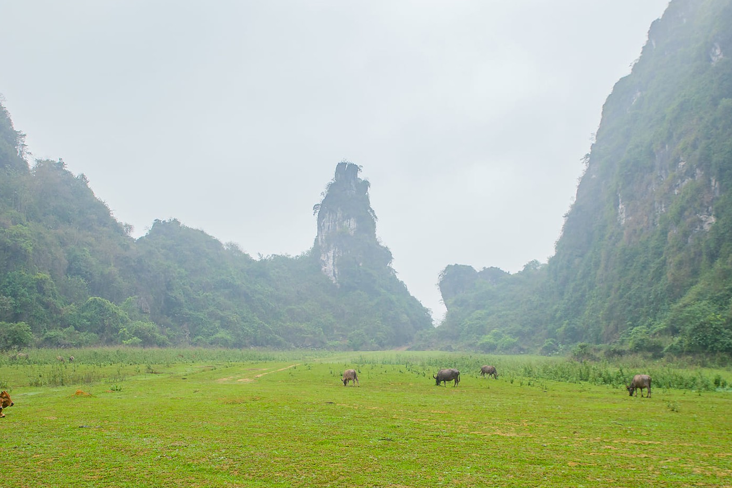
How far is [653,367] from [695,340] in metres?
5.25

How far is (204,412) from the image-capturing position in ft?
37.6

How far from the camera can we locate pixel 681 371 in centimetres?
2193

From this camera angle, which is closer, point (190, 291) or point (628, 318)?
point (628, 318)

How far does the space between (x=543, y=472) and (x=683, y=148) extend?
62.7 m

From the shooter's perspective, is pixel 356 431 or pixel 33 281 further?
pixel 33 281

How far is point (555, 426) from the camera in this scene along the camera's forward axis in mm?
9278

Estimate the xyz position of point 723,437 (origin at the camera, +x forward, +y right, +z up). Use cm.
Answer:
(776, 708, -384)

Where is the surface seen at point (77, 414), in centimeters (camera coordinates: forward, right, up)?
(1119, -716, -434)

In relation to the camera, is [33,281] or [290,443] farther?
[33,281]

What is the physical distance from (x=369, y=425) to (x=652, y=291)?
175 feet

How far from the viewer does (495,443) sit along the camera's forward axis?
7776 mm

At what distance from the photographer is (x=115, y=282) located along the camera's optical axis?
213 feet

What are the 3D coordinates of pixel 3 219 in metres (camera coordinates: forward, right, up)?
(50.48, -38.54, 2.22)

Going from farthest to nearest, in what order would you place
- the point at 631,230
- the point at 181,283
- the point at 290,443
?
the point at 181,283, the point at 631,230, the point at 290,443

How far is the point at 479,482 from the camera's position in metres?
5.59

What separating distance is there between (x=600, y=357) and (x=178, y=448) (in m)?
38.6

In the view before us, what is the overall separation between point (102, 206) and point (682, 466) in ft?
280

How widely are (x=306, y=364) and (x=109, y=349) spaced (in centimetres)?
1839

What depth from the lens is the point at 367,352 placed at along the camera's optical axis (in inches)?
3068

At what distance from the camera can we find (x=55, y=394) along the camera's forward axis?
621 inches

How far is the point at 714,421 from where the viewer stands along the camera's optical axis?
944cm

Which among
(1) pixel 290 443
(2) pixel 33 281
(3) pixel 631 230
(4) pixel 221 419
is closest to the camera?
(1) pixel 290 443
